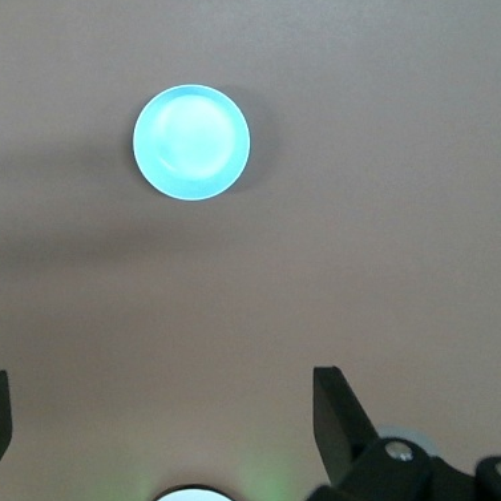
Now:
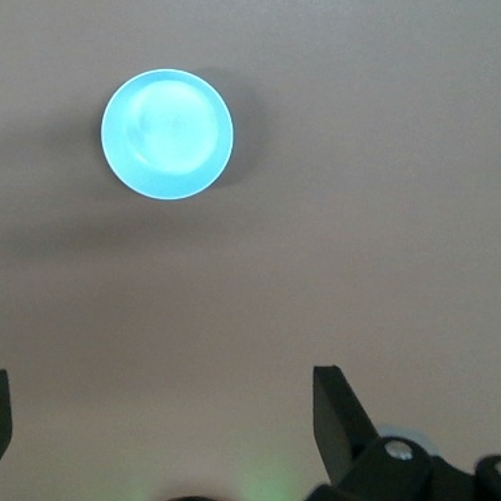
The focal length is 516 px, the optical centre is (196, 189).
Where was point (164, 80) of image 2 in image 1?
[189, 95]
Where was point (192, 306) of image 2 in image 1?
[204, 301]
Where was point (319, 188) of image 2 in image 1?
[323, 196]
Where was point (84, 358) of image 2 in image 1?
[102, 347]
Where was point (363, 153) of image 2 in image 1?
[363, 166]
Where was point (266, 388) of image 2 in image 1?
[269, 382]
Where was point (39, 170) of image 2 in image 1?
[72, 172]
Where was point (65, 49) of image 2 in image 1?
[103, 64]
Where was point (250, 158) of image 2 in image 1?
[262, 168]
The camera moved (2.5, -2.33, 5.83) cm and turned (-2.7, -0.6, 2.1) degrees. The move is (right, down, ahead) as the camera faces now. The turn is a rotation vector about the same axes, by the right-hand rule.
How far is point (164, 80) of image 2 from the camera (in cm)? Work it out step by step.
Same point in image 1: (189, 95)
Lens distortion: small
Without the rotation = (189, 95) rotated by (2.7, 0.6, -2.1) degrees = (190, 70)
Shift in x = 190 - 164 = 26 px
Pixels from centre = 190 - 196 = -6 px
Depth = (focal length * move right - pixels from centre * move ahead) / shift = (516 * 2.5 - (-6) * 5.83) / 26 = (1290 - (-34.98)) / 26 = 1324.98 / 26 = 51.0 cm
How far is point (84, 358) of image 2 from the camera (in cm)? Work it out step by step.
Same point in image 1: (102, 347)
Lens distortion: small
Without the rotation = (102, 347) rotated by (2.7, 0.6, -2.1) degrees = (114, 324)
Shift in y = 324 - 358 = -34 px
Pixels from centre = 324 - 189 = 135 px
Depth = (focal length * move down - pixels from centre * move ahead) / shift = (516 * (-2.33) - 135 * 5.83) / (-34) = (-1202.28 - 787.05) / (-34) = -1989.33 / (-34) = 58.5 cm
